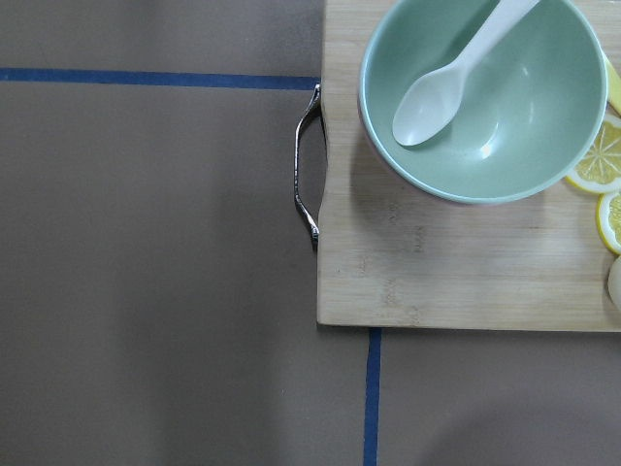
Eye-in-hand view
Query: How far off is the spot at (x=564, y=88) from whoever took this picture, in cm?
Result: 27.0 cm
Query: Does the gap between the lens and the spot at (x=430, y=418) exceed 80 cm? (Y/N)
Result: N
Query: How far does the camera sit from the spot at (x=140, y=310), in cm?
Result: 33.2 cm
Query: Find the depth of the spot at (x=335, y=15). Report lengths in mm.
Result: 327 mm
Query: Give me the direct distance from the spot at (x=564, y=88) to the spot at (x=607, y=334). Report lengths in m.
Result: 0.182 m
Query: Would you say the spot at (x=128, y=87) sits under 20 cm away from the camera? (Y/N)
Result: N
